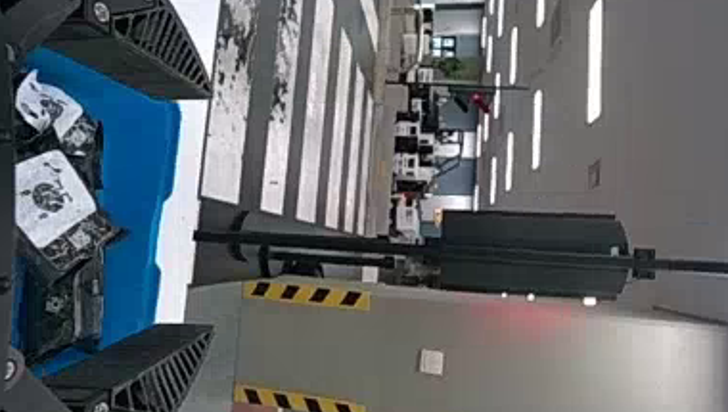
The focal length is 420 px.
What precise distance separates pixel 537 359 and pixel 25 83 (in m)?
2.44

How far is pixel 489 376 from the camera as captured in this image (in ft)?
7.42

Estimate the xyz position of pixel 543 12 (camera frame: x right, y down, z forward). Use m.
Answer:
(2.823, -3.055, 6.542)

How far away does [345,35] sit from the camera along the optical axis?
472.5 centimetres

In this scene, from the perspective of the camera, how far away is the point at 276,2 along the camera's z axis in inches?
109.73

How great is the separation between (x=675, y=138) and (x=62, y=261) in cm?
343.2

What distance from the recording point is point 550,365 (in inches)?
87.53

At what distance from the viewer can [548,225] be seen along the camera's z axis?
1679 mm

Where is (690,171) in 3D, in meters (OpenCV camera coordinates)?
(2.057, -0.217, 2.604)

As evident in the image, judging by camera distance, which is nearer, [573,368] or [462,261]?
[462,261]

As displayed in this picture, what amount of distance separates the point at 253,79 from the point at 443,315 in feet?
5.89

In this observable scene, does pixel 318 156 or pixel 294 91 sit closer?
pixel 294 91

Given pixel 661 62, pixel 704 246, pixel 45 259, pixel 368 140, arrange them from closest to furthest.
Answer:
pixel 45 259 < pixel 704 246 < pixel 661 62 < pixel 368 140

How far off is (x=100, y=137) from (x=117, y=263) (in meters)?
0.14

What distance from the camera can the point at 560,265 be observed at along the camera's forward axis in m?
1.59

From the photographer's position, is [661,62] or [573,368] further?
[661,62]

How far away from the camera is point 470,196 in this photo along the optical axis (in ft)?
34.04

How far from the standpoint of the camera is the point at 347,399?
2.35 m

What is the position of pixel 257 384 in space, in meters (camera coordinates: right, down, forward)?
(-0.628, 1.054, 2.439)

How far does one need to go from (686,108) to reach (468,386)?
2.26m

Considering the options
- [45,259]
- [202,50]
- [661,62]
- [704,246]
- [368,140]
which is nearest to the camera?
[45,259]

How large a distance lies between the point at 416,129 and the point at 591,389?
26.083ft

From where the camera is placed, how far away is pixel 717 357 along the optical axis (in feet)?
6.92
